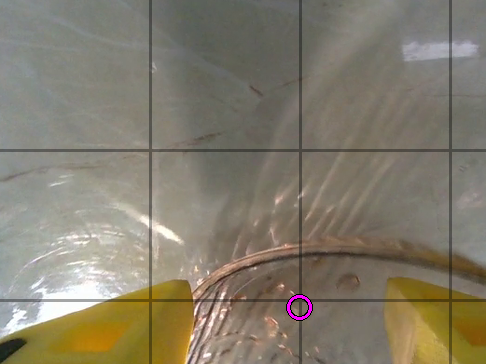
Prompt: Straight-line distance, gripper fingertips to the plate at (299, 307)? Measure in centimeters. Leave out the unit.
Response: 1

